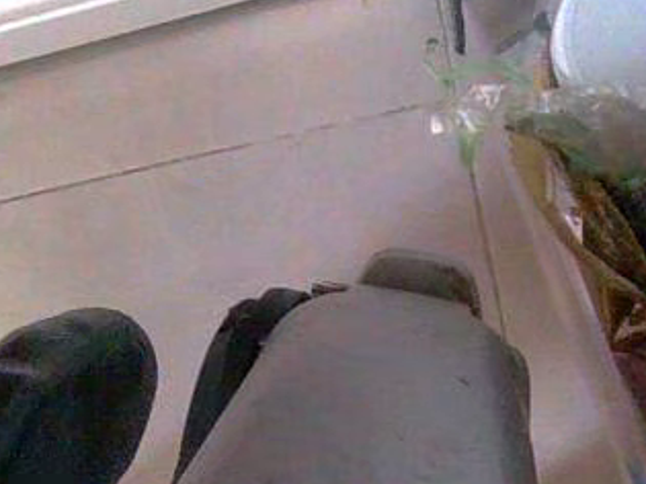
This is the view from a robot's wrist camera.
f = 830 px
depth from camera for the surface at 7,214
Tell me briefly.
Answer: Roughly 58.4 cm from the viewpoint.
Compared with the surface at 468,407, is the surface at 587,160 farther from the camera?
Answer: yep
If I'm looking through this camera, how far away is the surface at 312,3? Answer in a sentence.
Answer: It's about 55.1 cm away.
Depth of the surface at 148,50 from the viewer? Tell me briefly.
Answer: 56.9 cm.
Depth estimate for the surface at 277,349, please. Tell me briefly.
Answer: 18.1 cm or so.
